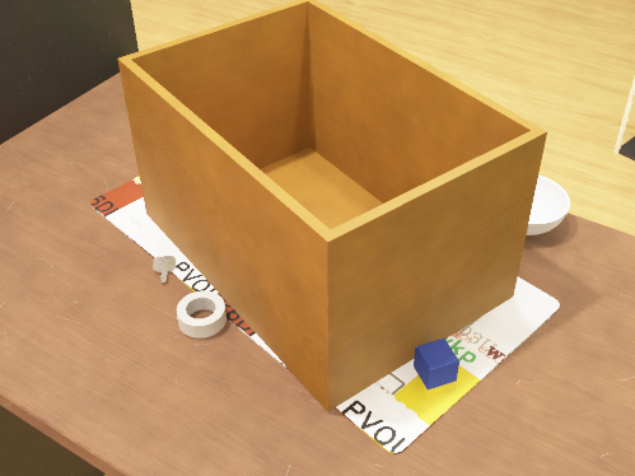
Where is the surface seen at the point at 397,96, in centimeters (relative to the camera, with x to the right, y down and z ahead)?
(9.1, -16.1, 90.9)

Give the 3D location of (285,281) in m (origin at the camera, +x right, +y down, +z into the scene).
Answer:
(-0.029, 0.040, 0.744)

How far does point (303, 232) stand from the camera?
67.2 centimetres

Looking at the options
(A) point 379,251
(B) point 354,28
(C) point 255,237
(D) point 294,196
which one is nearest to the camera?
(A) point 379,251

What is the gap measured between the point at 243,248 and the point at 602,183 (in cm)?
188.5

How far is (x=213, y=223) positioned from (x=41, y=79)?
48.8cm

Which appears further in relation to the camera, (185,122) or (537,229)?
(537,229)

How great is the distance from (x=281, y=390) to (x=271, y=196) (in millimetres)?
221

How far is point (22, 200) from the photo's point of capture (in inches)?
41.20

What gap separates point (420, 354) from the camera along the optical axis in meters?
0.801

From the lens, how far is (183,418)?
0.787 m

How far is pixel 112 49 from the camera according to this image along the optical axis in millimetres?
1264

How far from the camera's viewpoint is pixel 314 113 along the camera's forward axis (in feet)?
3.523

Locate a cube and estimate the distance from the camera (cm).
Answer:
(435, 363), 79.1 cm

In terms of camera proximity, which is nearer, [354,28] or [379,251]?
[379,251]

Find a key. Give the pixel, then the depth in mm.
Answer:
(164, 266), 941 mm

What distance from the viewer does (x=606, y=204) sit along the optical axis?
2353 millimetres

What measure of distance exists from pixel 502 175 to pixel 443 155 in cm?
14.3

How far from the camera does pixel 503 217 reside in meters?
0.794
